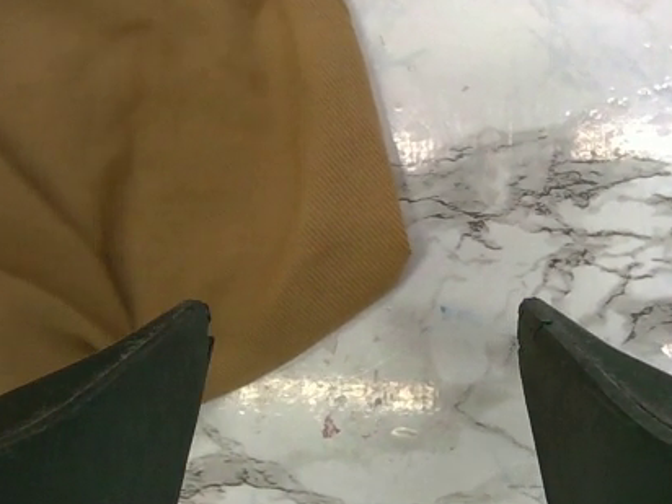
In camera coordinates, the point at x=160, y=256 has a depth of 0.257 m.
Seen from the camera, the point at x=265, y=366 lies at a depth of 0.243 m.
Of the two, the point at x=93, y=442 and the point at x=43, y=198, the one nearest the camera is the point at x=93, y=442.
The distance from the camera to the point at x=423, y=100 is 0.230 m.
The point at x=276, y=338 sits 0.233 m from the camera.
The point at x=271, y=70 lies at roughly 0.231 m from the camera.
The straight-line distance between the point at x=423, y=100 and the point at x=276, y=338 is 0.101 m.
